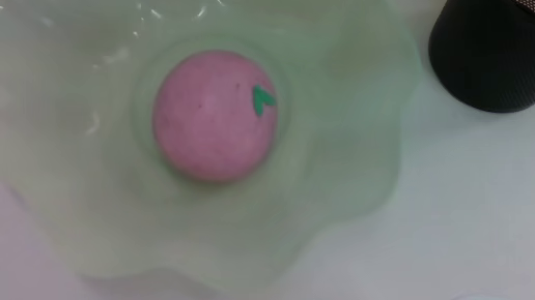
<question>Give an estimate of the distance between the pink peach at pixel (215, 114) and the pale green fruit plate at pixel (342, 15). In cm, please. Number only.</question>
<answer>10.5</answer>
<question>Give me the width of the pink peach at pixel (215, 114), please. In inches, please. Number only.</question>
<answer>2.5</answer>
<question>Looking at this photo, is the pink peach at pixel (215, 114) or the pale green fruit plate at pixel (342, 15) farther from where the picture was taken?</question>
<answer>pale green fruit plate</answer>
